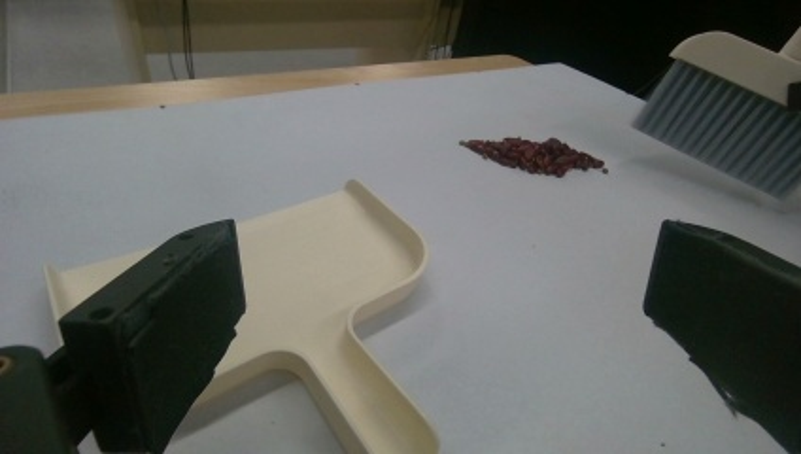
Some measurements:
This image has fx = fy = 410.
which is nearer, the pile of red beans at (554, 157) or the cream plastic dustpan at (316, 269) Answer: cream plastic dustpan
